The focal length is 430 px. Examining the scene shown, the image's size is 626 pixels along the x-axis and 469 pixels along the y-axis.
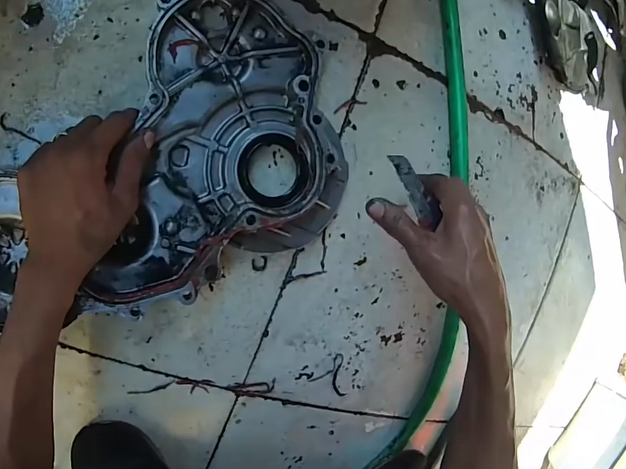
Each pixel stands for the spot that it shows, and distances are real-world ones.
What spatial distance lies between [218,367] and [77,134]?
0.886 ft

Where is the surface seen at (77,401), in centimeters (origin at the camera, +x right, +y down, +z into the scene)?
(-23.9, 17.7, 37.2)

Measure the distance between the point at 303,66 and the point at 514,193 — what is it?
322 mm

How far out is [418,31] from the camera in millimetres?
433

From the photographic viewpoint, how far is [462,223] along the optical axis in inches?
13.33

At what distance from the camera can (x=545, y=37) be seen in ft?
1.515

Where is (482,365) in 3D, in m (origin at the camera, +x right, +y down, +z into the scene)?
(0.140, 0.105, 0.320)

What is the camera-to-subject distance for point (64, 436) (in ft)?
1.213

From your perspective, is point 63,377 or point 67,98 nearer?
point 67,98

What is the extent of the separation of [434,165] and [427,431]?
0.343m

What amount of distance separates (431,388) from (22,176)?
515 millimetres

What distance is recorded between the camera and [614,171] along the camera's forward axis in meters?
0.593

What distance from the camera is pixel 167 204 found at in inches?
13.72

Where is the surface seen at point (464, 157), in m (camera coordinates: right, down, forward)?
(0.172, -0.085, 0.458)

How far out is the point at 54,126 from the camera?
0.321 m

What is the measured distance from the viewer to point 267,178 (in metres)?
0.402

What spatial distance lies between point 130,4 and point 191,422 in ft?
1.413

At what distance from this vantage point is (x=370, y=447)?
520 millimetres

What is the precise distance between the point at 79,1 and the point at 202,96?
15.3cm
